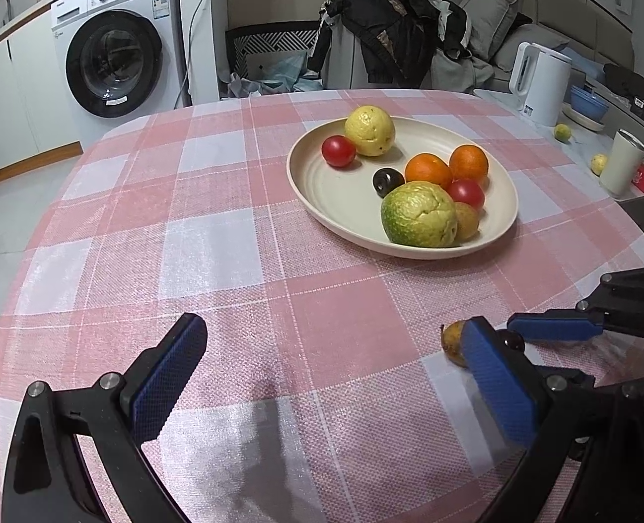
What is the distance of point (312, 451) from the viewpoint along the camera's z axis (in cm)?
12.5

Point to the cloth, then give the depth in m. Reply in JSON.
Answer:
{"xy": [261, 225], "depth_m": 0.224}

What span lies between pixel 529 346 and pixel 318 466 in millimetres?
140

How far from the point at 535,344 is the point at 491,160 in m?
0.179

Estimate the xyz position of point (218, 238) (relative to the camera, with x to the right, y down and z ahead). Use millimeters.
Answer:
(-75, -15, 214)

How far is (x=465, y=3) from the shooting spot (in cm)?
103.1

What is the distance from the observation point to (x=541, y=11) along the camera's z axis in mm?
1128

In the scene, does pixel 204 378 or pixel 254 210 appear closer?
pixel 204 378

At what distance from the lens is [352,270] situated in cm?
19.8

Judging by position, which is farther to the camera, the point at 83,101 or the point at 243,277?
the point at 83,101

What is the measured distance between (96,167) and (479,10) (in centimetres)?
166.4

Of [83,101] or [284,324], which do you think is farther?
[83,101]

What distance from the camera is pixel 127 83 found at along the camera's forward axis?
0.924 metres

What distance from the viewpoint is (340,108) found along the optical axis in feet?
1.217

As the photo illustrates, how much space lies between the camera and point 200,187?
254 millimetres

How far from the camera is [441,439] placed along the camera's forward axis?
126mm

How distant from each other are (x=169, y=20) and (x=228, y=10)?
59.2 cm

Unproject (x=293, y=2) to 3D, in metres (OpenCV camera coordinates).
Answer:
(-0.173, -1.376, 1.202)
